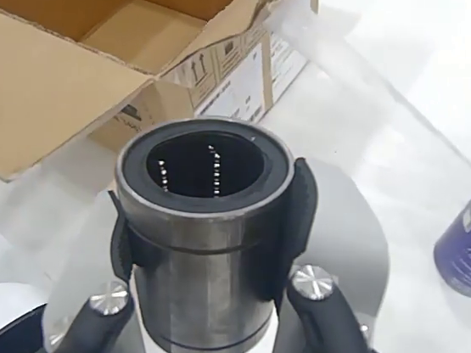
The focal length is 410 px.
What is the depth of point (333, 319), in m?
0.07
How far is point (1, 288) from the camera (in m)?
0.71
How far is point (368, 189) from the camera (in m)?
0.39
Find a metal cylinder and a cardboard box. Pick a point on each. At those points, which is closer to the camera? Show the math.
Metal cylinder: pixel (190, 295), depth ≈ 11.1 cm
Cardboard box: pixel (77, 2), depth ≈ 53.1 cm
Depths: 11.1 < 53.1
Closer to the camera: metal cylinder
